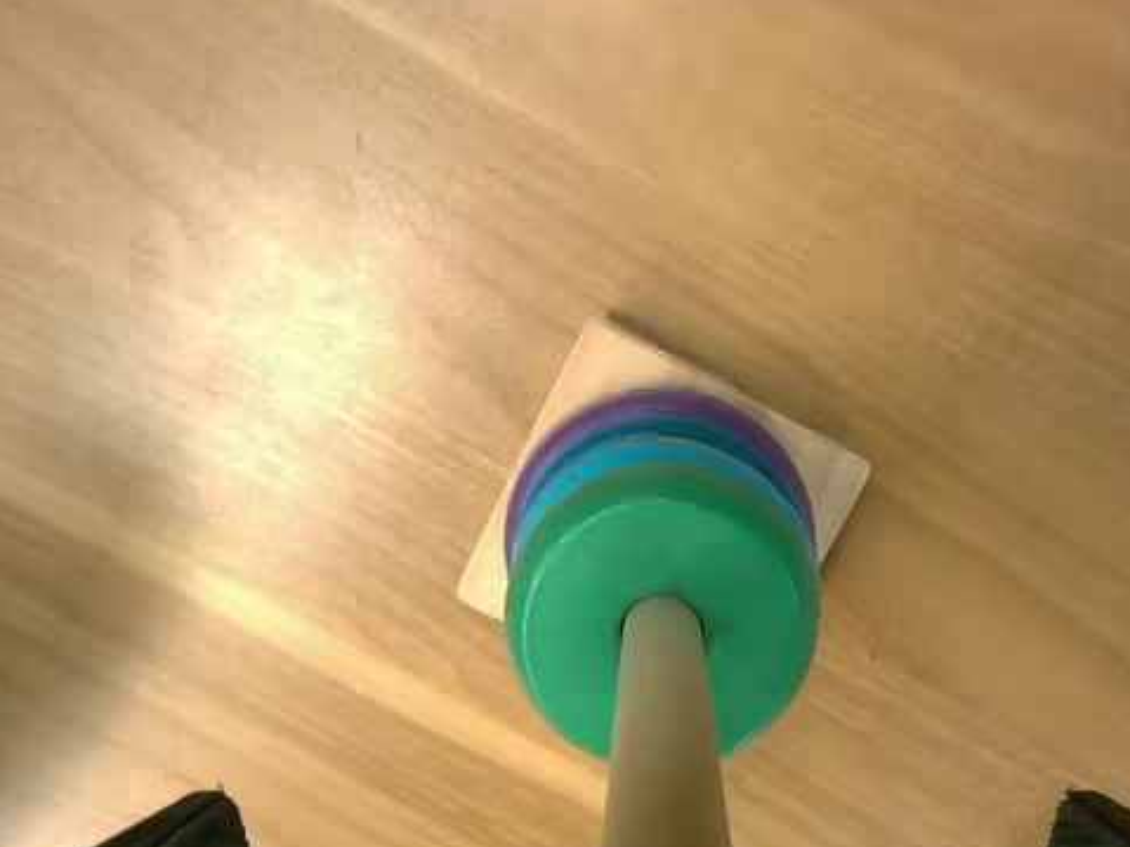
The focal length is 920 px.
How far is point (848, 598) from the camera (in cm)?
26.6
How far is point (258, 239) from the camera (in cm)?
24.6
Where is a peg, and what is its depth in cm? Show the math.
Pixel: (671, 810)
Endpoints: (605, 812), (725, 812)
Size in the image = 725 - 605 = 120 px
Real size ≈ 1.3 cm
Depth = focal length * real size / size in the image = 920 * 1.3 / 120 = 10.0 cm
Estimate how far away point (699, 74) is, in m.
0.234
